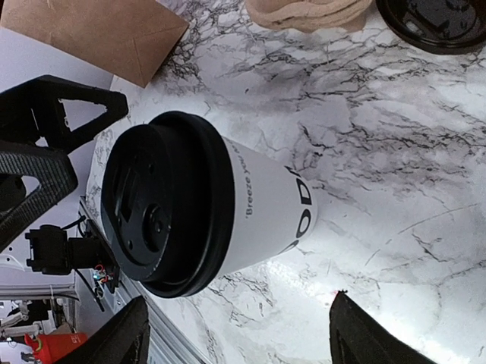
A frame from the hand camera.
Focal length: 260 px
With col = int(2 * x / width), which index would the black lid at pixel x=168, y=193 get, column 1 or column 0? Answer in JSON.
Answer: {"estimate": "column 0"}
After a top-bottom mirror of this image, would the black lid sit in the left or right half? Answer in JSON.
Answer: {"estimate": "left"}
